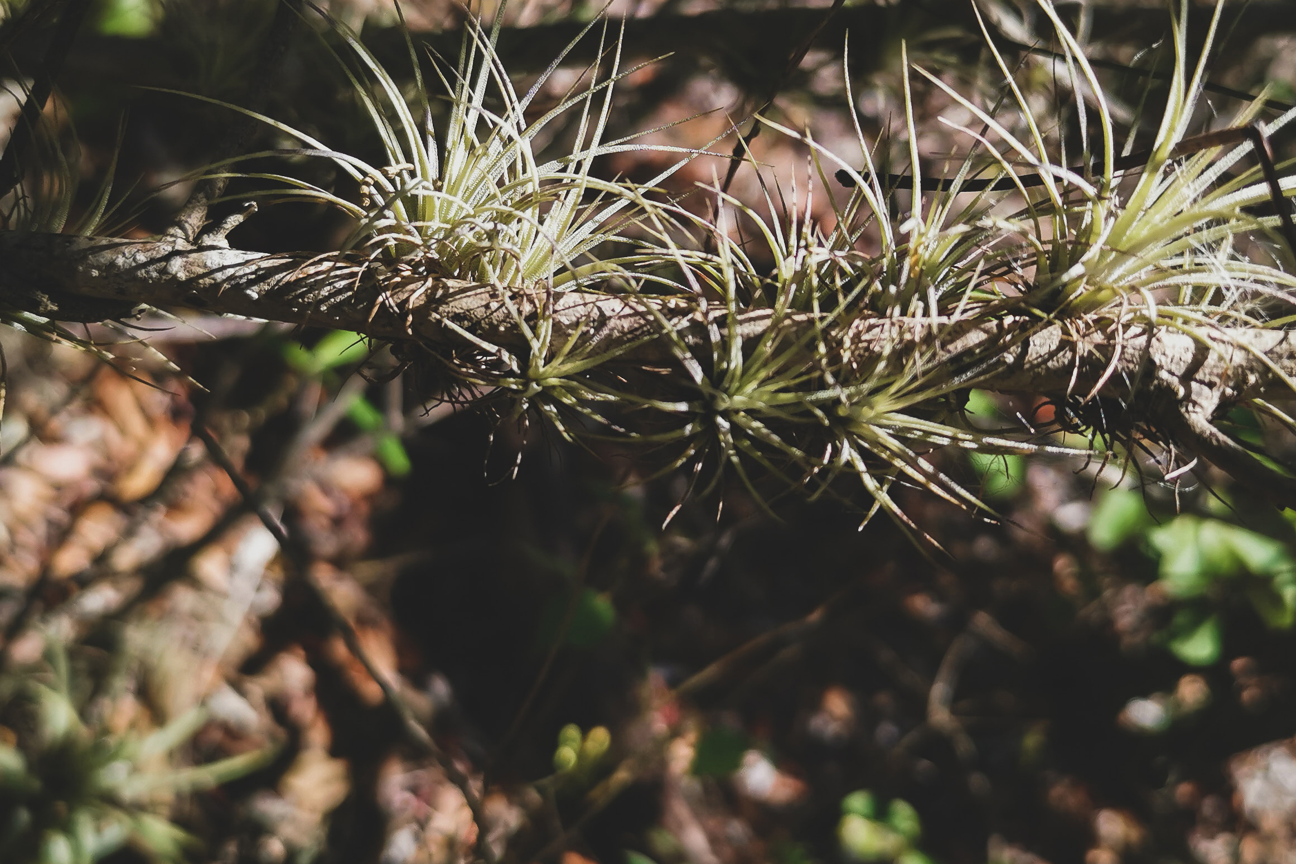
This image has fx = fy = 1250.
Question: What's the camera depth reading for the tillandsia clump seen at column 813, row 278 in m?
Answer: About 0.288 meters.

Question: What length does the air plant seen at column 475, row 176 have in m?
Answer: About 0.106 meters.

